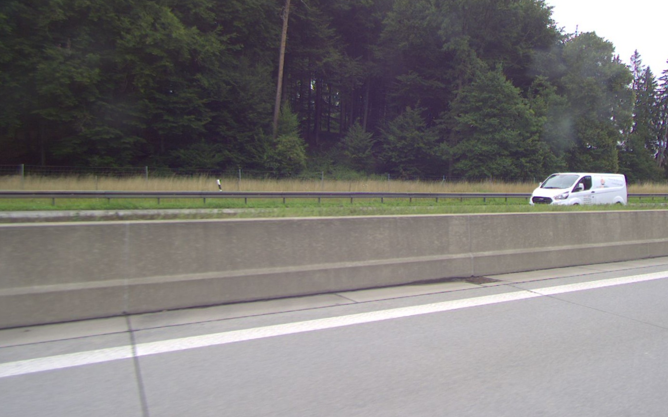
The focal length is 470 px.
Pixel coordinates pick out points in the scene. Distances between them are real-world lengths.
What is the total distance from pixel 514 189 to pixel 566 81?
1030 inches

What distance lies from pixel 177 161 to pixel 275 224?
144 ft

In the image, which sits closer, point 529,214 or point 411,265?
point 411,265

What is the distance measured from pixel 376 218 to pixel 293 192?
722 inches

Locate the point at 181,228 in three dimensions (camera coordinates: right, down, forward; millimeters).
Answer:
(-1773, 218, 5751)

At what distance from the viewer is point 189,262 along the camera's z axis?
19.0 feet

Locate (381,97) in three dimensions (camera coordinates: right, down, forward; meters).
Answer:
(7.12, -15.85, 68.70)

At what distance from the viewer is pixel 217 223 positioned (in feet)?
19.5

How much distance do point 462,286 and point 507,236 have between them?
6.60 feet

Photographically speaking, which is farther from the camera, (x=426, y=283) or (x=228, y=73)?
(x=228, y=73)

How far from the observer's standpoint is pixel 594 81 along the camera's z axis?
52948 mm

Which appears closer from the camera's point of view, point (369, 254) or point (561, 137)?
point (369, 254)

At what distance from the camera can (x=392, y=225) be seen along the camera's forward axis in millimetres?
7060

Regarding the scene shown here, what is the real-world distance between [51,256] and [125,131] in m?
41.4

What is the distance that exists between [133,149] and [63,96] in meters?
8.07

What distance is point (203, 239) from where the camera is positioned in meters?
5.86

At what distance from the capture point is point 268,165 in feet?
156

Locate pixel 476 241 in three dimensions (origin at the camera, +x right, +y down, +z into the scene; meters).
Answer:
(2.37, 0.53, 7.72)

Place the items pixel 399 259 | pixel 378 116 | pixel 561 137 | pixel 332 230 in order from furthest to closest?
pixel 378 116
pixel 561 137
pixel 399 259
pixel 332 230

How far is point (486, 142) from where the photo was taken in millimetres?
48172

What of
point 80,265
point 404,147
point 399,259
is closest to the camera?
point 80,265

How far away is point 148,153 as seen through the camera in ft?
175

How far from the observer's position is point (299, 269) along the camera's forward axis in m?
6.33
